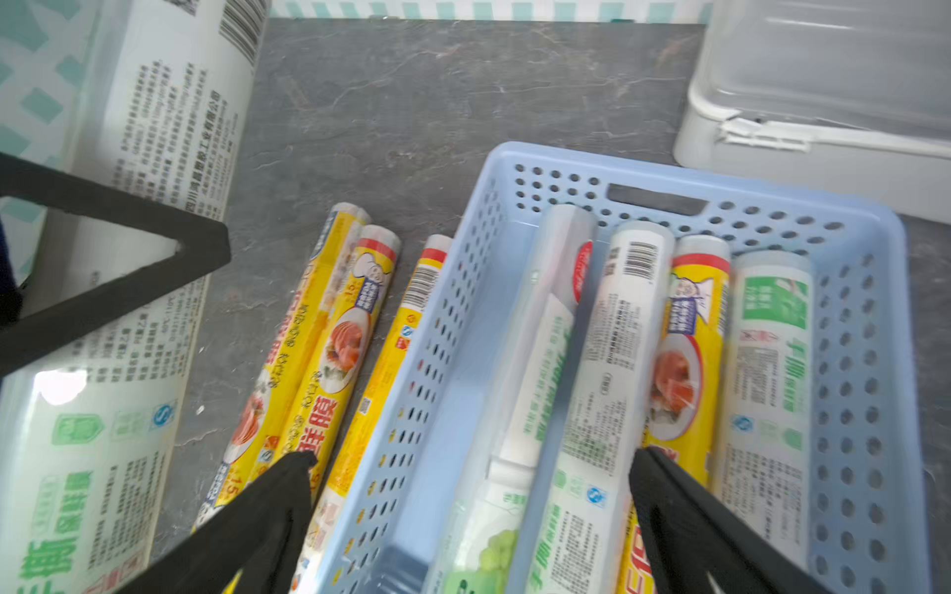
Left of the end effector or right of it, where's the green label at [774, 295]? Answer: right
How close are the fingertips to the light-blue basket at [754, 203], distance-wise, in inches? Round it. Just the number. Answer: 10
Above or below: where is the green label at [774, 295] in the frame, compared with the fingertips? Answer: Above
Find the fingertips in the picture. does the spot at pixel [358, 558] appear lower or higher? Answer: Lower
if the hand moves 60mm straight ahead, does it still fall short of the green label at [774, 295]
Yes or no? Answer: Yes
